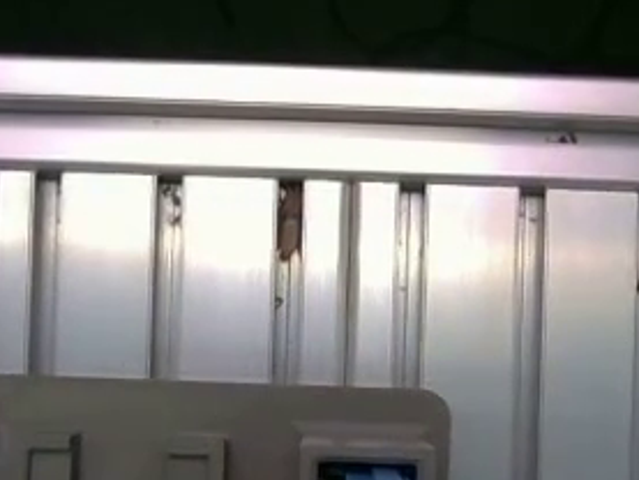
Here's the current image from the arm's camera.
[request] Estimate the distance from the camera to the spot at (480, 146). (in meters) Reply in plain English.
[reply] Measured from the camera, the spot at (480, 146) is 0.308 meters away.
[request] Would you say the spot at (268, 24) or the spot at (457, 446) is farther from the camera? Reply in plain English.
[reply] Given the spot at (268, 24) and the spot at (457, 446), the farther one from the lens is the spot at (268, 24).
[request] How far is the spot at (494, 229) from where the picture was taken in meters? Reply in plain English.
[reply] Judging by eye, the spot at (494, 229) is 0.305 meters from the camera.
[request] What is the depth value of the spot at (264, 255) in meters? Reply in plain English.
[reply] The depth of the spot at (264, 255) is 0.304 meters.
